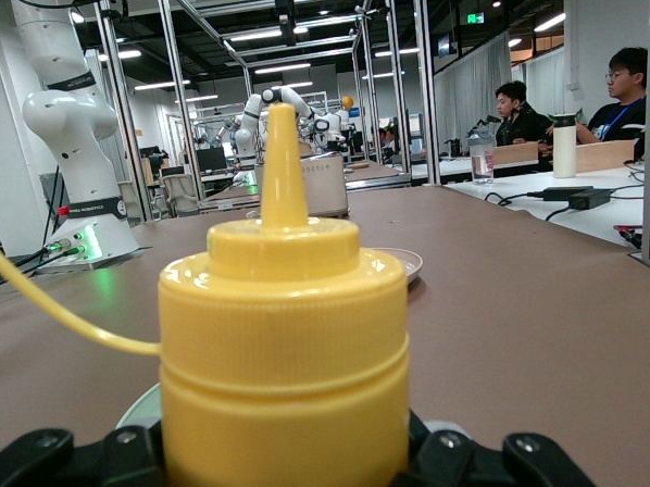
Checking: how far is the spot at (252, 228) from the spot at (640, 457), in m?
0.279 m
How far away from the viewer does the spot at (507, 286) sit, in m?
0.528 m
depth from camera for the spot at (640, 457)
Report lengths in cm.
24.1 cm
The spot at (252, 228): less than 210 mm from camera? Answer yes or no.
Yes
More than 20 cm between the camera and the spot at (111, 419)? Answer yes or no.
Yes
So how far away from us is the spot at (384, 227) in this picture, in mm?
977 mm
